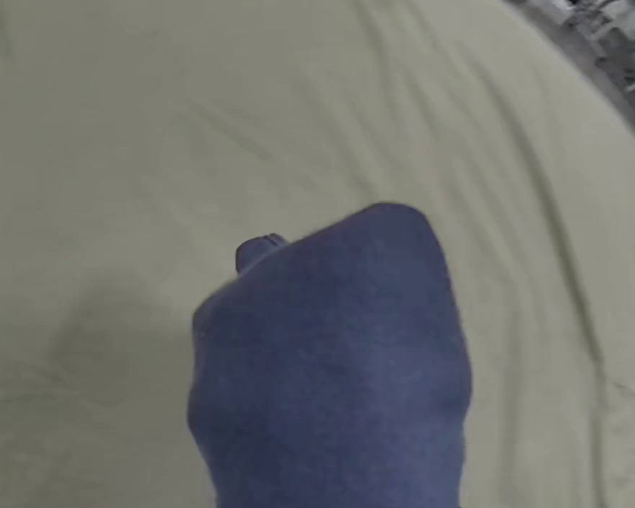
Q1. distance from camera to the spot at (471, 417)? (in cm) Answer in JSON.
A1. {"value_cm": 28.2}

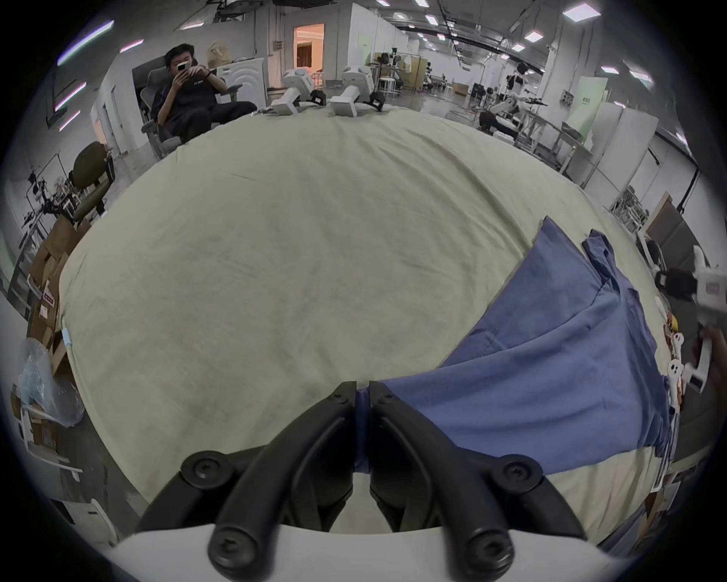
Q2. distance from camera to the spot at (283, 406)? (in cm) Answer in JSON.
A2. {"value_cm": 12.1}

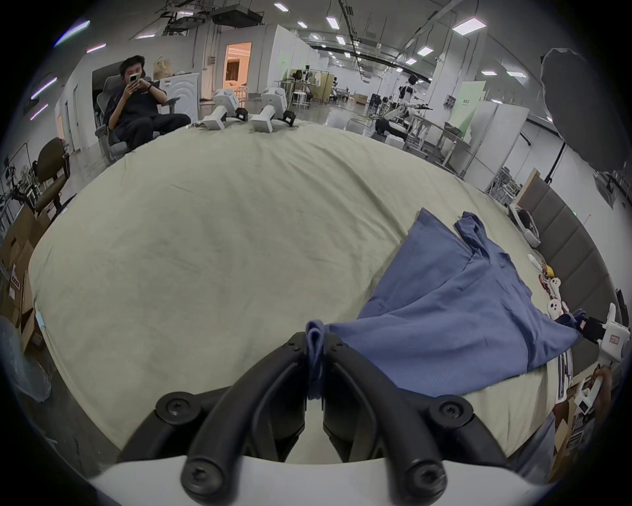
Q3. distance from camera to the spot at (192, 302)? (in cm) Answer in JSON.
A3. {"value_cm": 16.4}

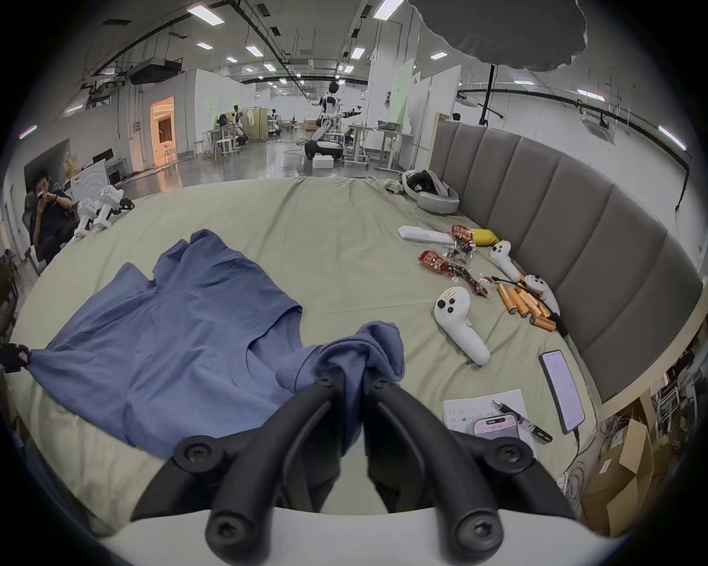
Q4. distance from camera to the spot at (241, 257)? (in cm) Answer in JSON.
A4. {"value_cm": 33.1}

